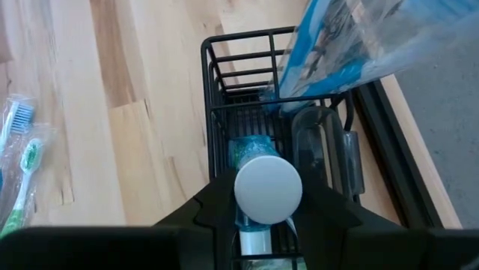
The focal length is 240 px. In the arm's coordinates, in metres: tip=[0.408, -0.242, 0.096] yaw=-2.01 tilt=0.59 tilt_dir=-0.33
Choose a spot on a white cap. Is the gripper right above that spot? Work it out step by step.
White cap: at (268, 187)
Spot straight below the gripper: (263, 176)
Gap right in the picture ≈ 0.000 m
Gap up in the picture ≈ -0.005 m
Picture right, in the arm's axes = (cos(yaw), sin(yaw)) = (cos(-2.01), sin(-2.01)) = (-0.425, -0.905)
Picture up, in the arm's axes = (-sin(yaw), cos(yaw)) = (0.905, -0.425)
Move = gap right × picture right + gap up × picture up = 0.000 × (-0.425, -0.905) + (-0.005) × (0.905, -0.425) = (-0.005, 0.002) m
Target = tip + move = (0.408, -0.242) + (-0.005, 0.002) = (0.403, -0.240) m
Length of the move = √((-0.005)² + 0.002²) = 0.005 m
Lined up (within 0.02 m)? 0.005 < 0.02, so yes
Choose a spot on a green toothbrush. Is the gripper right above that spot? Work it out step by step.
Green toothbrush: at (31, 160)
Spot straight below the gripper: (263, 176)
Gap right in the picture ≈ -0.211 m
Gap up in the picture ≈ 0.020 m
Picture right, in the arm's axes = (cos(yaw), sin(yaw)) = (cos(-2.01), sin(-2.01)) = (-0.425, -0.905)
Picture up, in the arm's axes = (-sin(yaw), cos(yaw)) = (0.905, -0.425)
Move = gap right × picture right + gap up × picture up = -0.211 × (-0.425, -0.905) + 0.020 × (0.905, -0.425) = (0.108, 0.182) m
Target = tip + move = (0.408, -0.242) + (0.108, 0.182) = (0.516, -0.060) m
Length of the move = √(0.108² + 0.182²) = 0.212 m
Lined up (within 0.02 m)? 0.212 ≥ 0.02, so no
